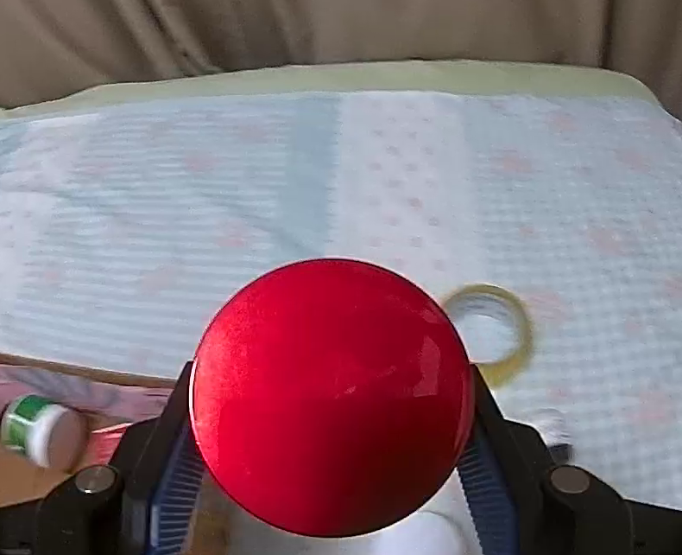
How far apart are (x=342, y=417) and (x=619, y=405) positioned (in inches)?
16.81

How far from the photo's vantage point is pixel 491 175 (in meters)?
0.590

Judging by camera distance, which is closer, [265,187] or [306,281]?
[306,281]

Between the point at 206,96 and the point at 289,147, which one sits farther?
the point at 206,96

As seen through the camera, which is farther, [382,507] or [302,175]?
[302,175]

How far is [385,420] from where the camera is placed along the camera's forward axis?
8.4cm

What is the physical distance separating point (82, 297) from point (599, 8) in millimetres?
830

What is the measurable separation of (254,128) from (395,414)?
658mm

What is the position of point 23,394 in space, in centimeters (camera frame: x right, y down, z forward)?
(-32.7, 12.7, 46.9)

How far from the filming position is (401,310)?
9.1 cm

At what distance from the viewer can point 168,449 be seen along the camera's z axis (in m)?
0.084

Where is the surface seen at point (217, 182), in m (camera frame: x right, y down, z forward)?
(-0.155, -0.117, 0.642)

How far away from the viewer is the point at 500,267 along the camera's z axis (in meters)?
0.521

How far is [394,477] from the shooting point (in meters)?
0.084

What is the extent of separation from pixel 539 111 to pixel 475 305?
0.320m

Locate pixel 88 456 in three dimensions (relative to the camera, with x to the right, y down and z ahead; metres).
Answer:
(-0.241, 0.176, 0.448)

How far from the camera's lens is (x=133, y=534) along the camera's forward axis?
0.223 feet

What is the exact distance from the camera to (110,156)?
2.315ft

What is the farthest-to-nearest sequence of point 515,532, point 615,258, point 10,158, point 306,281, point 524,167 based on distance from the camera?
point 10,158 > point 524,167 > point 615,258 > point 306,281 > point 515,532

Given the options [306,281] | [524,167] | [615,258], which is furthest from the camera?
[524,167]

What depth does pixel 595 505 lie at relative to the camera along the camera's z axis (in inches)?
2.72

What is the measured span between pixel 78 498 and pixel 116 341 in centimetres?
50.5

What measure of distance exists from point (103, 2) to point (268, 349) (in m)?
0.922
